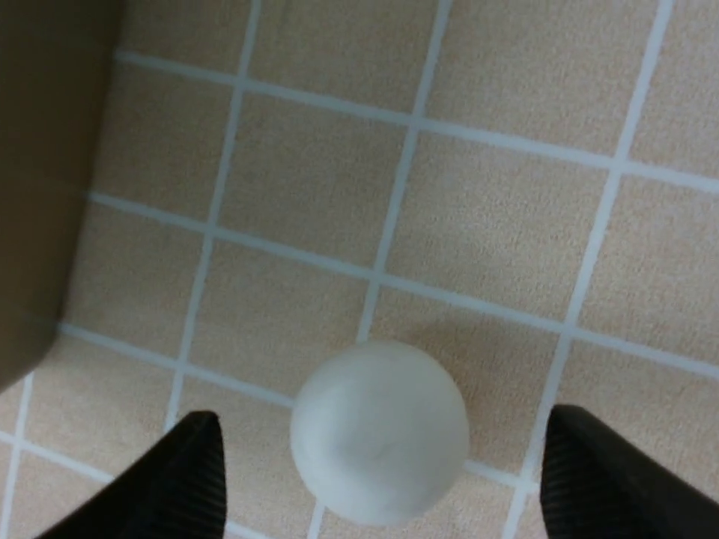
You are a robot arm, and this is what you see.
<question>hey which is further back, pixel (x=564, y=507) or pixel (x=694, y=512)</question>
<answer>pixel (x=564, y=507)</answer>
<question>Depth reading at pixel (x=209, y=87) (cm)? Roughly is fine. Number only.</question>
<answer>17</answer>
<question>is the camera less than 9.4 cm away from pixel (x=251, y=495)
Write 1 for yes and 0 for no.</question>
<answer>0</answer>
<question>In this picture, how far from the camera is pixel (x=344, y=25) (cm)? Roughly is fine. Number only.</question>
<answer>16</answer>
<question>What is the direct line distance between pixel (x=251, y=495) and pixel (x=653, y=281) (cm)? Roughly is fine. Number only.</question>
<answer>11</answer>
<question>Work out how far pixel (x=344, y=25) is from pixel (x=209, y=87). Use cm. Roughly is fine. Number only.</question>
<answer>4</answer>
